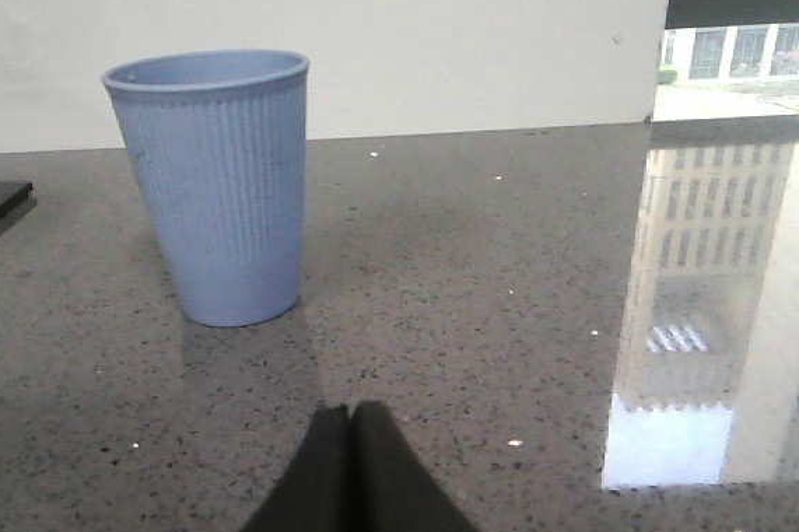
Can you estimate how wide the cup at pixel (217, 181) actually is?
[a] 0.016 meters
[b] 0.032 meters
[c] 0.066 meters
[c] 0.066 meters
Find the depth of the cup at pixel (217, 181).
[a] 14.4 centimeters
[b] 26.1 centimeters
[b] 26.1 centimeters
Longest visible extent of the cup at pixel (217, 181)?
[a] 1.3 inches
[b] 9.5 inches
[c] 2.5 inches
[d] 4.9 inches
[d] 4.9 inches
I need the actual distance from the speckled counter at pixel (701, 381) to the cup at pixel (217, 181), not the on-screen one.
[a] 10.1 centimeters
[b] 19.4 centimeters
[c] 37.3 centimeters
[b] 19.4 centimeters
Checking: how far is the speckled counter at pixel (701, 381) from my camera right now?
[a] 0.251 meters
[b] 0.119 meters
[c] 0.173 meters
[a] 0.251 meters
